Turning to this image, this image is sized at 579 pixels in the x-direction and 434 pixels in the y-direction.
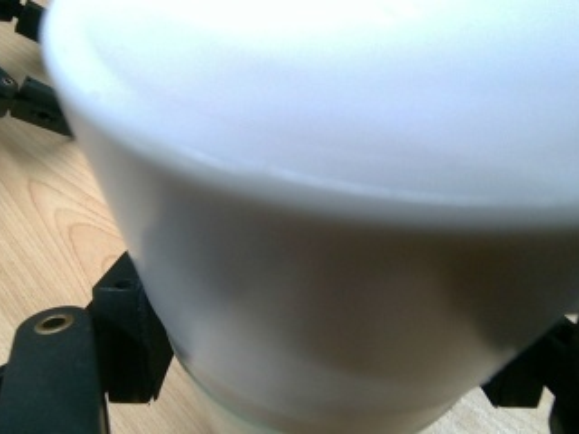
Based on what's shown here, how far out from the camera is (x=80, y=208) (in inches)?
6.75

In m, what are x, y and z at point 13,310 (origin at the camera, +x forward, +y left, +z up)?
(0.143, 0.104, -0.035)

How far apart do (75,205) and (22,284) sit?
4.0 cm

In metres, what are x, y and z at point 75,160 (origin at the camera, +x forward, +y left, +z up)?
(0.190, 0.106, 0.028)

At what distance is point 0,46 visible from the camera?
0.260m

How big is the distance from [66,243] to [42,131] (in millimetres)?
79

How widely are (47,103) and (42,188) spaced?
4.0cm

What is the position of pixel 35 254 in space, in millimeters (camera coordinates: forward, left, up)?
(157, 105, -15)

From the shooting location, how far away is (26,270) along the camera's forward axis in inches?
6.02

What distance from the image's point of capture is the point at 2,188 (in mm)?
177

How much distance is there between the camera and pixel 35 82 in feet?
0.573

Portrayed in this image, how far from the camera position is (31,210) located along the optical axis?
17.0 cm

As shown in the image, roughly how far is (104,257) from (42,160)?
7.2cm

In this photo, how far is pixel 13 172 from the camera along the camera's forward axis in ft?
0.603

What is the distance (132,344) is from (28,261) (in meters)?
0.114

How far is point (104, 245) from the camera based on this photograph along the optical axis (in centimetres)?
16.1

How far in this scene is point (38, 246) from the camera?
0.159m
